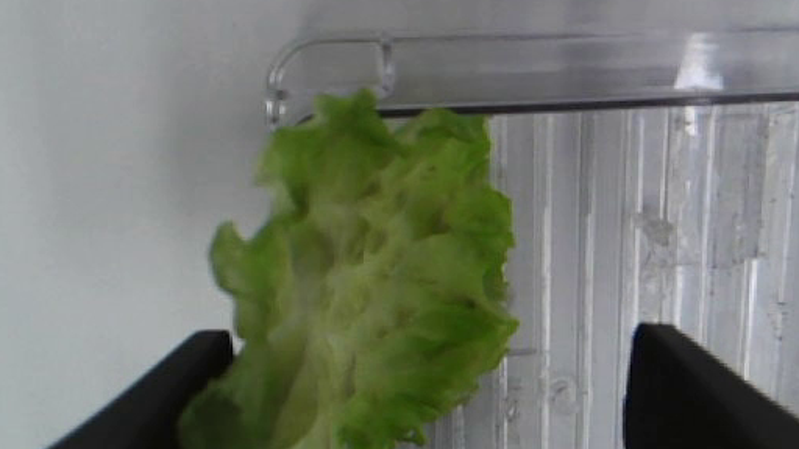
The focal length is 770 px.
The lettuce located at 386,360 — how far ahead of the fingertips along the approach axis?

About 49 mm

